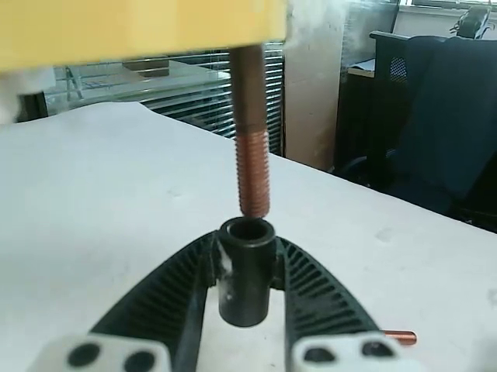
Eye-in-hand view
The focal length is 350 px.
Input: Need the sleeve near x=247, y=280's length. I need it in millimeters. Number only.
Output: 41
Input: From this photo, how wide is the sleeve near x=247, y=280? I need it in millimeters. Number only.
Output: 22
